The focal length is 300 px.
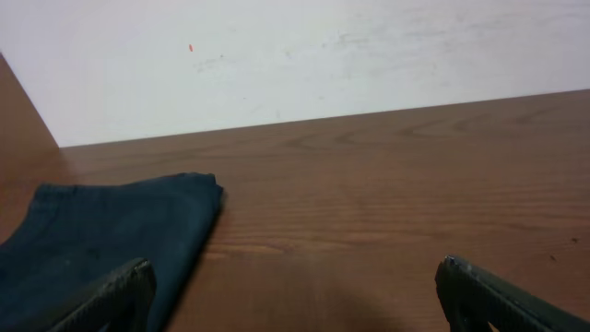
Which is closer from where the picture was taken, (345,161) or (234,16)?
(345,161)

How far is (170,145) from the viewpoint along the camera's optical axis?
1.952 ft

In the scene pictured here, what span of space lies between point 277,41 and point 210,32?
0.121 meters

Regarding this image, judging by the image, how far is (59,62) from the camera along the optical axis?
22.35 inches

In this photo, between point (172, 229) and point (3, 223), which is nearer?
point (172, 229)

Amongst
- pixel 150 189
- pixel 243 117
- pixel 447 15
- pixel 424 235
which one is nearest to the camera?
pixel 424 235

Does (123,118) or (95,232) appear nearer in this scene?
(95,232)

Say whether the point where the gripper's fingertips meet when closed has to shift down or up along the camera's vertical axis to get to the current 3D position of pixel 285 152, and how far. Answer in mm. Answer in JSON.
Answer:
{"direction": "up", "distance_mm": 58}

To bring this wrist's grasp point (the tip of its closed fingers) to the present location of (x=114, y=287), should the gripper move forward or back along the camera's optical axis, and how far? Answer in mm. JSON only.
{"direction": "back", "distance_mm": 21}

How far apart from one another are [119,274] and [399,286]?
250 millimetres

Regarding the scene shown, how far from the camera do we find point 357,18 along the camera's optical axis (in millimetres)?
513

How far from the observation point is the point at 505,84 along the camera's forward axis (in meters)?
0.567

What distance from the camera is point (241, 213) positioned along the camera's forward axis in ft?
1.265

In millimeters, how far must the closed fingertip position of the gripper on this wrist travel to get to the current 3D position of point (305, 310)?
190

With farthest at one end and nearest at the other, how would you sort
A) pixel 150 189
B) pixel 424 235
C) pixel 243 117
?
1. pixel 243 117
2. pixel 150 189
3. pixel 424 235

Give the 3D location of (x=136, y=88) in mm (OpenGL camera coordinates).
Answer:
(-316, 155, -588)

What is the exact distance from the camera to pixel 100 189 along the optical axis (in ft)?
1.271

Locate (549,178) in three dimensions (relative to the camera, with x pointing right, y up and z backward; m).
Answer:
(0.317, -0.015, -0.371)

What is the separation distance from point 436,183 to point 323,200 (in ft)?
0.493

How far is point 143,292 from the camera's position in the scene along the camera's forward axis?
0.089m

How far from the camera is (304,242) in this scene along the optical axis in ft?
1.081

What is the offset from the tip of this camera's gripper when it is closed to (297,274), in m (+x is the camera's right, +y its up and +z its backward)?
(0.001, -0.072, -0.199)

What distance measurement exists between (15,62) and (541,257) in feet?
2.859

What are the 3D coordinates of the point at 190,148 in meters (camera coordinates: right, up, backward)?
(-0.202, 0.034, -0.567)

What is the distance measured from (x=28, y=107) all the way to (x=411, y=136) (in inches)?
29.54

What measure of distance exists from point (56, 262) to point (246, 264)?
0.196 metres

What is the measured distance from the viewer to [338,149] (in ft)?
1.621
